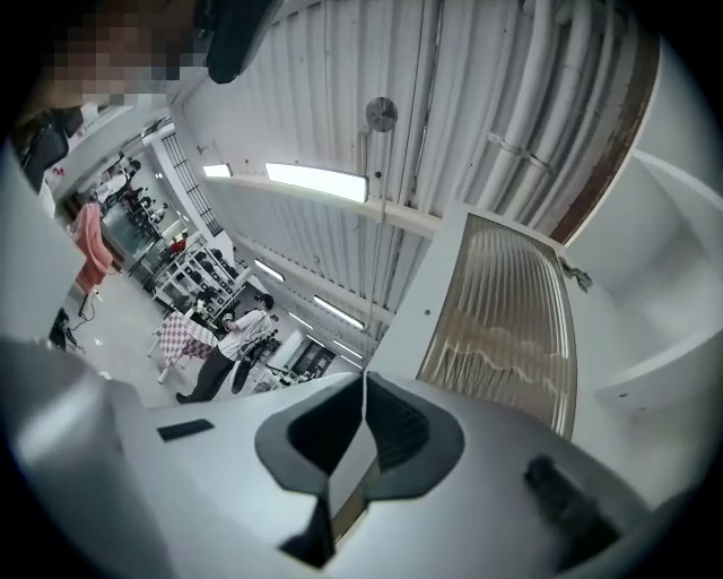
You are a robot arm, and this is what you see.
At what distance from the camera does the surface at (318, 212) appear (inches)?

approximately 85.5in

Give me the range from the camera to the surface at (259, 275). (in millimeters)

approximately 4856mm

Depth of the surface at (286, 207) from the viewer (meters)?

approximately 2.423m

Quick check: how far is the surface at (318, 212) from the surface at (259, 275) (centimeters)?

approximately 384.2cm

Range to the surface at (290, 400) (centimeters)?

approximately 6.3cm

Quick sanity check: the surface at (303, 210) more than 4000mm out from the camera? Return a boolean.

false

